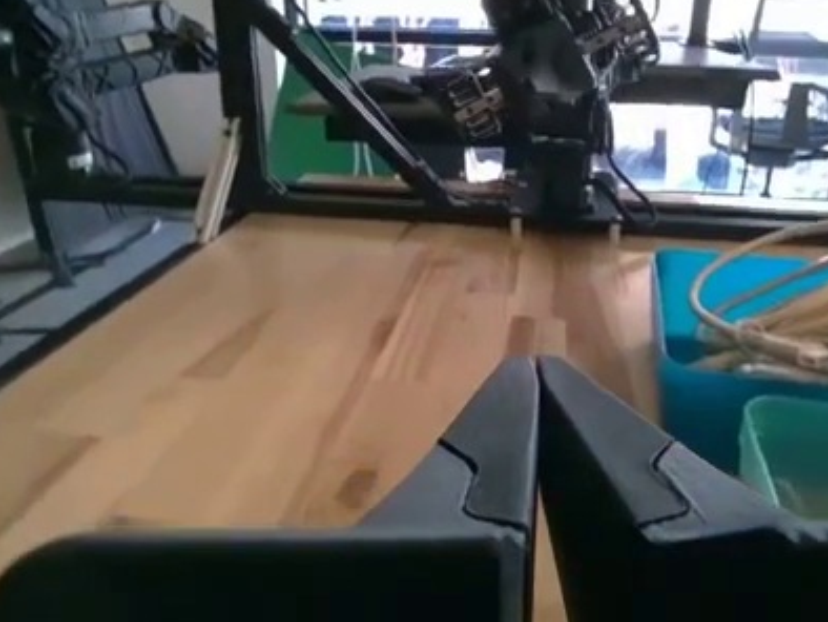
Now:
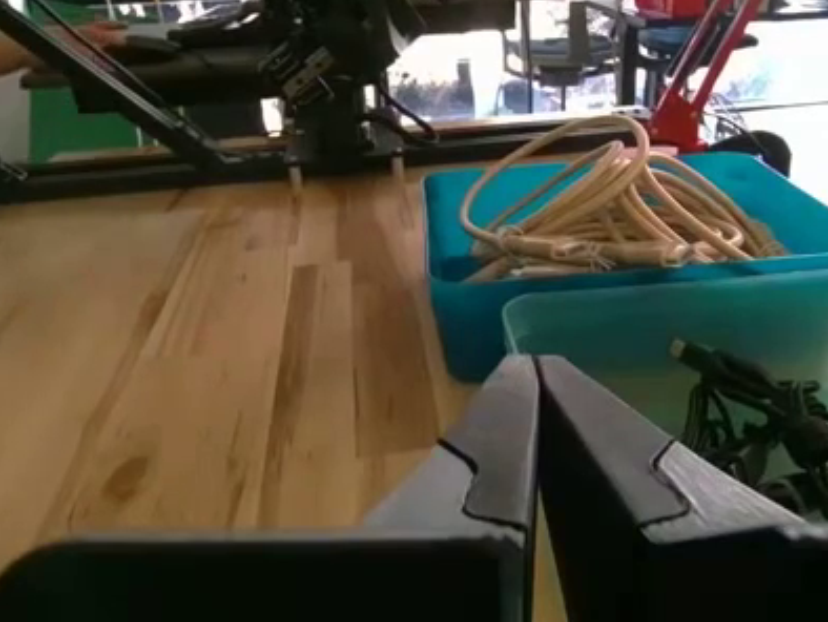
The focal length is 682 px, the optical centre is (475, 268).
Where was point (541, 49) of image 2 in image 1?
[752, 127]
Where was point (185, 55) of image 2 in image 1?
[425, 99]
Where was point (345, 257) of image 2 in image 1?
[561, 315]
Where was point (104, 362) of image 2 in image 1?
[340, 373]
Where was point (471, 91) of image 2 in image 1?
[665, 158]
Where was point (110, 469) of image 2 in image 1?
[343, 475]
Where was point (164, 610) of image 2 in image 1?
on the gripper
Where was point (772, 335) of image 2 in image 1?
out of view
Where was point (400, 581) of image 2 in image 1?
on the gripper
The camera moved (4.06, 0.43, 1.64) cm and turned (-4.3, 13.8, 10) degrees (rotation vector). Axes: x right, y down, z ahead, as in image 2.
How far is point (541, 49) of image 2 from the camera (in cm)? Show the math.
In image 1: (752, 127)
Lens distortion: small
With the camera's turn undone = (752, 127) rotated by (4.3, -13.8, -10) degrees = (548, 52)
Disparity in x = 548 − 541 = 7 px, too small to triangulate
Estimated depth ≈ 336.7 cm
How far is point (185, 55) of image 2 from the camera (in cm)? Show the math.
In image 1: (425, 99)
Lens distortion: small
With the camera's turn undone = (425, 99) rotated by (4.3, -13.8, -10) degrees = (215, 60)
Disparity in x = 215 − 185 = 30 px
Pixels from centre = 215 − 475 = -260 px
Depth = (focal length × move right − pixels from centre × move ahead) ÷ disparity = (682 × 4.06 − (-260) × 1.64) ÷ 30 = (2768.92 − (-426.4)) ÷ 30 = 3195.32 ÷ 30 = 106.5 cm
